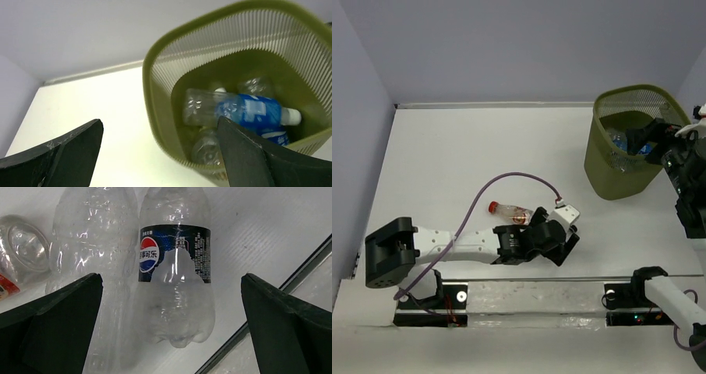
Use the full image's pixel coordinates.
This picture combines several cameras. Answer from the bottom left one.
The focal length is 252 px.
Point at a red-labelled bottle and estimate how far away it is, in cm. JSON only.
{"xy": [6, 253], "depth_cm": 17.7}
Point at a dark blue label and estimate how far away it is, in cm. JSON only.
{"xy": [176, 237], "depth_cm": 17.9}
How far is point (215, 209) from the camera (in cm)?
23.6
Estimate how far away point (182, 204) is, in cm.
19.0
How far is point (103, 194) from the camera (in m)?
0.191
